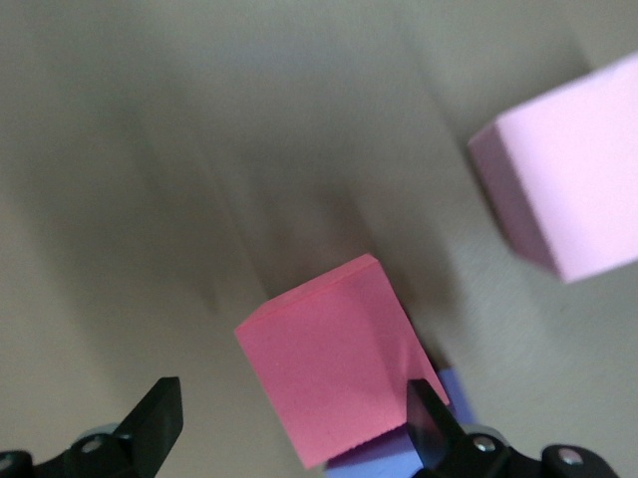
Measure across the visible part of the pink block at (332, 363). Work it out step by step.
True size ≈ 6.2 cm
Edge pixels: (268, 396), (410, 325)
Size in pixels = √((410 - 268)² + (396 - 325)²) = 159 px
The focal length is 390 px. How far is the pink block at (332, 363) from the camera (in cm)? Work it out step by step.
Depth = focal length · true size / size in pixels = 390 · 6.2 / 159 = 15.2 cm
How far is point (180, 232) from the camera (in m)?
0.214
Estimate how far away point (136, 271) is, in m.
0.222
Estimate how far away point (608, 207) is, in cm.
11.7
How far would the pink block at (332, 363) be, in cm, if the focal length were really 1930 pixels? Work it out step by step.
Depth = focal length · true size / size in pixels = 1930 · 6.2 / 159 = 75.3 cm
